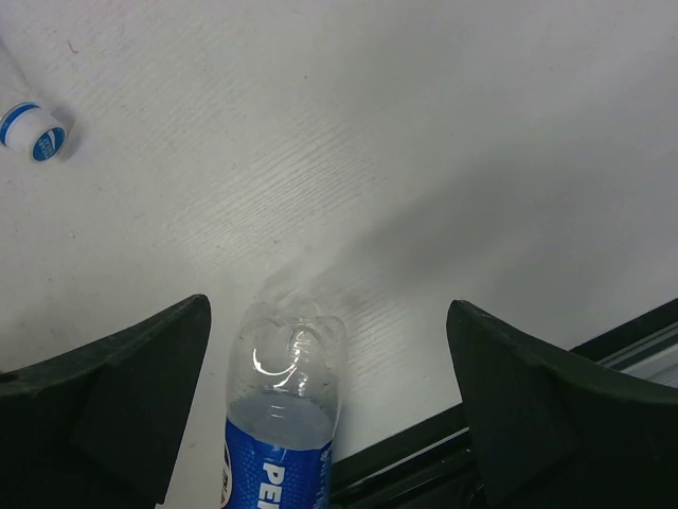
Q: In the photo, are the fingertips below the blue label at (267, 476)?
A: No.
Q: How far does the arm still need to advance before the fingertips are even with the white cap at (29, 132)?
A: About 125 mm.
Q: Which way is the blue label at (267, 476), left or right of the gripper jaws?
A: The blue label at (267, 476)? left.
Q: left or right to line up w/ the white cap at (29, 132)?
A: Going by the photo, left.
